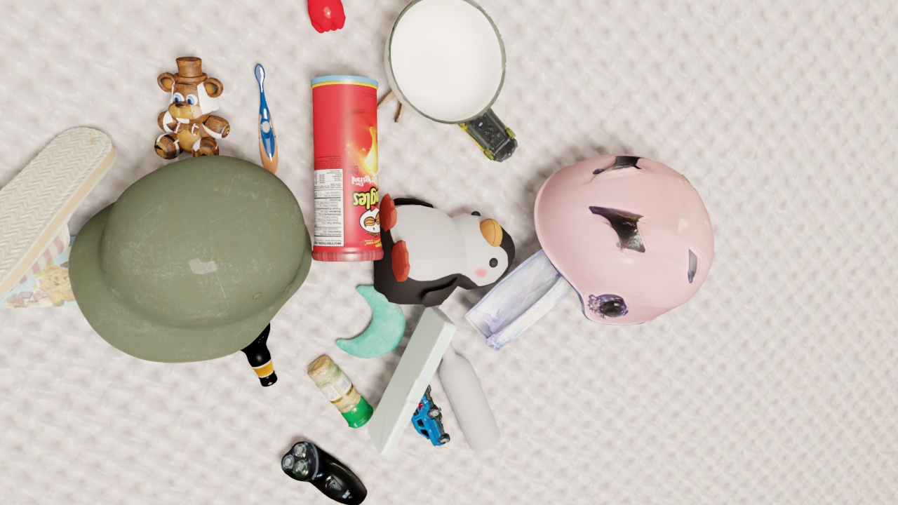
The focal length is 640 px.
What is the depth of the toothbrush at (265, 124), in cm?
79.1
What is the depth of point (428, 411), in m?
0.910
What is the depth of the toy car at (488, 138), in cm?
85.7
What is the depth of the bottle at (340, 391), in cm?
90.4
